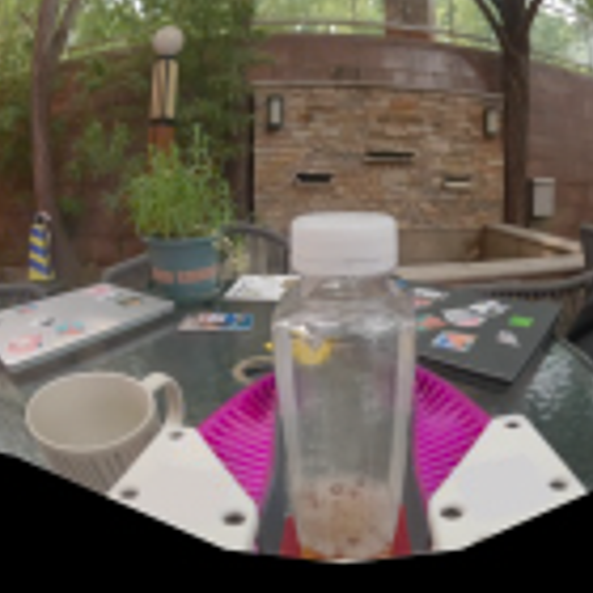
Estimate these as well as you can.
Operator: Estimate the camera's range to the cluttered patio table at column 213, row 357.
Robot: 438 mm.
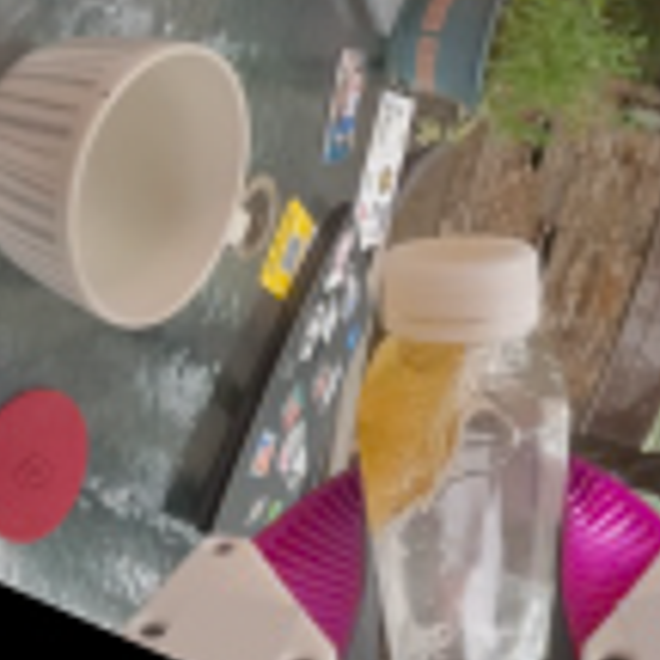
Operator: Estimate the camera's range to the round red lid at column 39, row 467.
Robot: 248 mm.
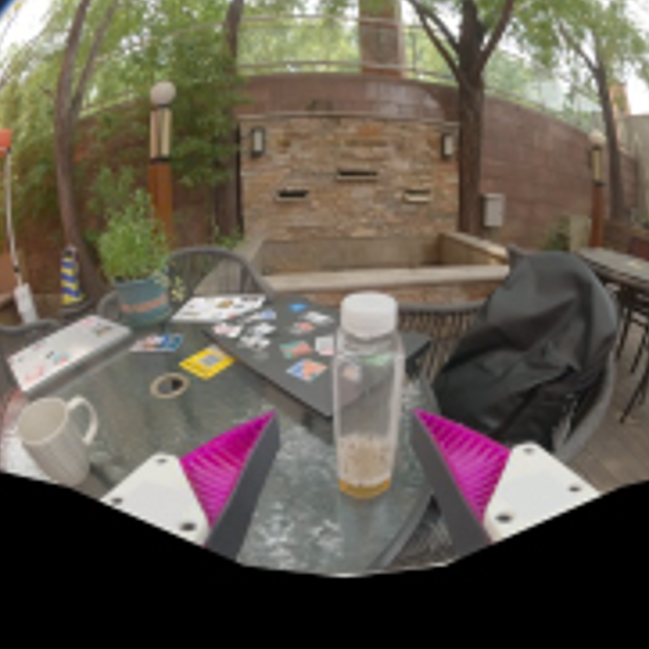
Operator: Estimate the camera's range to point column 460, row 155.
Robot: 2951 mm.
